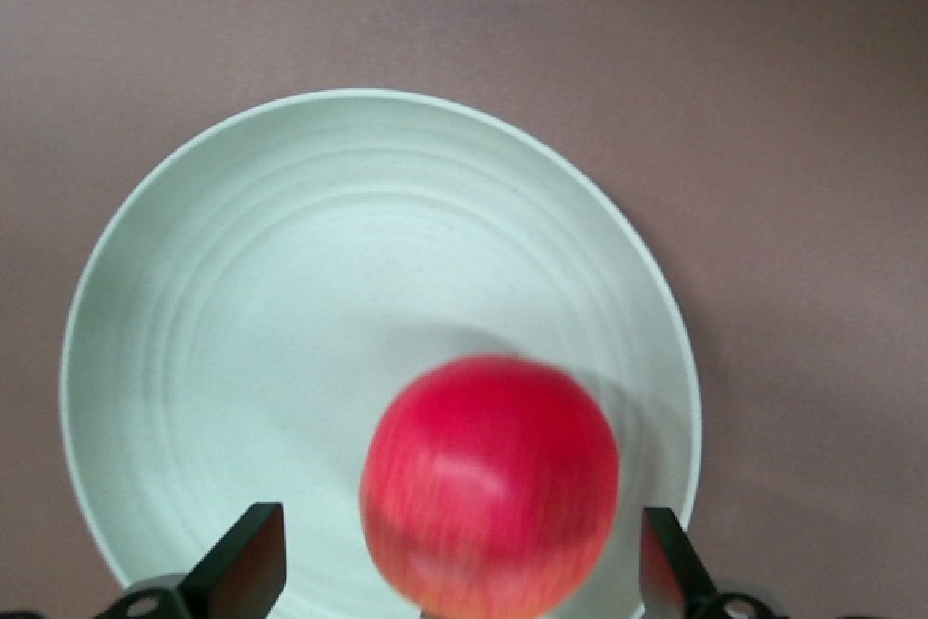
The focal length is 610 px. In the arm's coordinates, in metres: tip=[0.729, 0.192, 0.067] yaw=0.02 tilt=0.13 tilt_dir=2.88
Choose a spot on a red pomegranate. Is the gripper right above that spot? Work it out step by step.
Red pomegranate: pixel (491, 488)
Spot straight below the gripper: (468, 520)
Offset right in the image ≈ 0.007 m
Offset up in the image ≈ 0.011 m
Image right, in the arm's axes = (cos(yaw), sin(yaw)) = (cos(0.02), sin(0.02)) = (1.000, 0.020)
Image up, in the arm's axes = (-sin(yaw), cos(yaw)) = (-0.020, 1.000)
Move = offset right × image right + offset up × image up = 0.007 × (1.000, 0.020) + 0.011 × (-0.020, 1.000) = (0.007, 0.011) m
Goal = tip + move = (0.729, 0.192) + (0.007, 0.011) = (0.736, 0.203) m
Length of the move = √(0.007² + 0.011²) = 0.013 m
Lined up (within 0.02 m)? 0.013 < 0.02, so yes
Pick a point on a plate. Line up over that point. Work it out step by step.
Plate: pixel (316, 296)
Spot straight below the gripper: (468, 520)
Offset right in the image ≈ -0.070 m
Offset up in the image ≈ 0.055 m
Image right, in the arm's axes = (cos(yaw), sin(yaw)) = (cos(0.02), sin(0.02)) = (1.000, 0.020)
Image up, in the arm's axes = (-sin(yaw), cos(yaw)) = (-0.020, 1.000)
Move = offset right × image right + offset up × image up = -0.070 × (1.000, 0.020) + 0.055 × (-0.020, 1.000) = (-0.071, 0.054) m
Goal = tip + move = (0.729, 0.192) + (-0.071, 0.054) = (0.658, 0.246) m
Length of the move = √((-0.071)² + 0.054²) = 0.089 m
Lined up before the move (within 0.02 m)? 0.089 ≥ 0.02, so no
